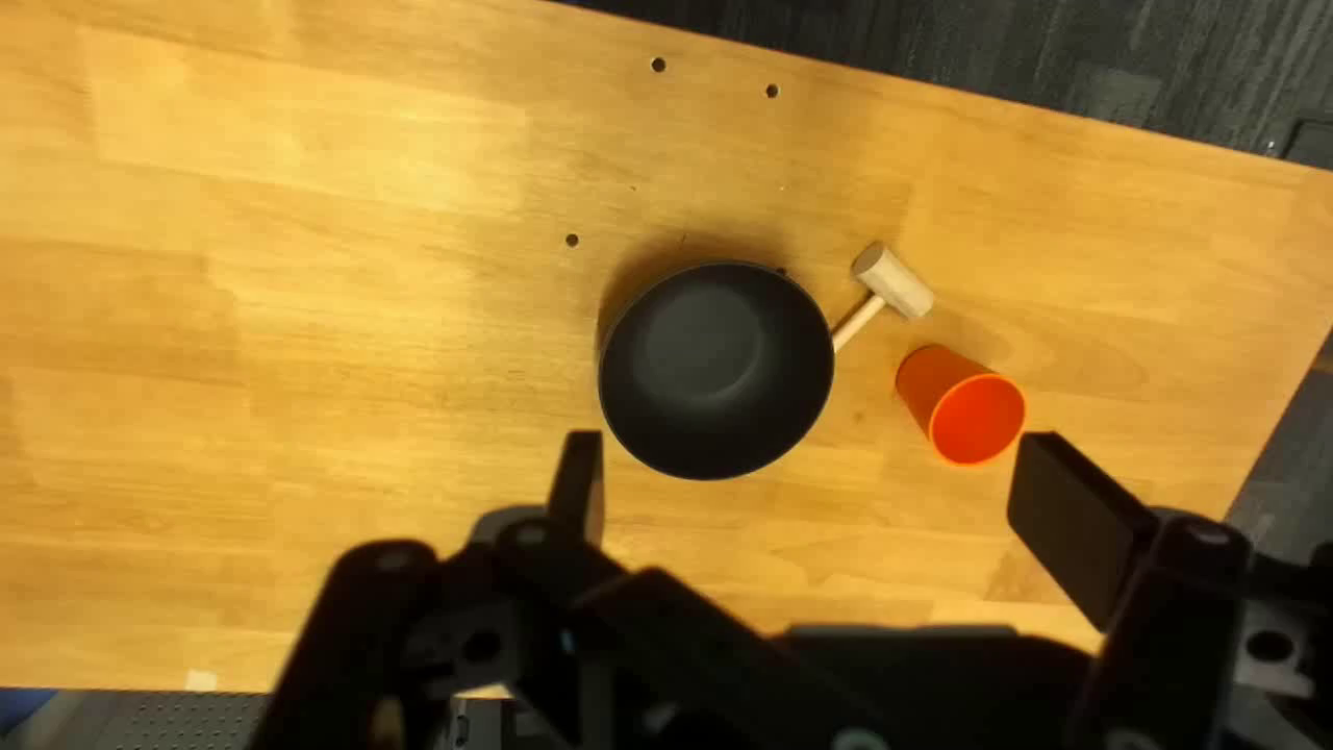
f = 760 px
Not the length, the width: how wide is the round matte black bowl?
Answer: 172 millimeters
Distance, the round matte black bowl near [714, 376] to the pale wooden mallet near [881, 272]?
Answer: 150 millimeters
Estimate depth: the orange cup.
Answer: 615 millimeters
Estimate how far from the lens the round matte black bowl is.
Answer: 610 millimeters
